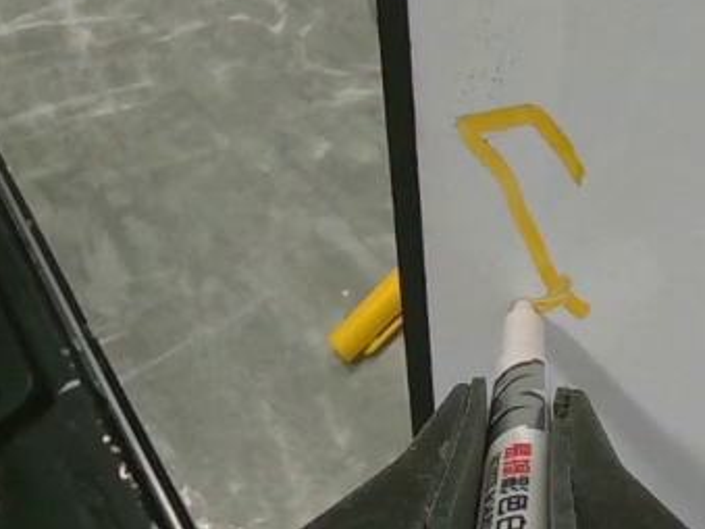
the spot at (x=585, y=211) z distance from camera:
17.3 centimeters
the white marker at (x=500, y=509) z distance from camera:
11.0 centimeters
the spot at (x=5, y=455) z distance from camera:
33.3 centimeters
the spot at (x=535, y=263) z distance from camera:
18.2 centimeters
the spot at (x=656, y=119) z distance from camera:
15.9 centimeters
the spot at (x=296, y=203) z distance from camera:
34.6 centimeters
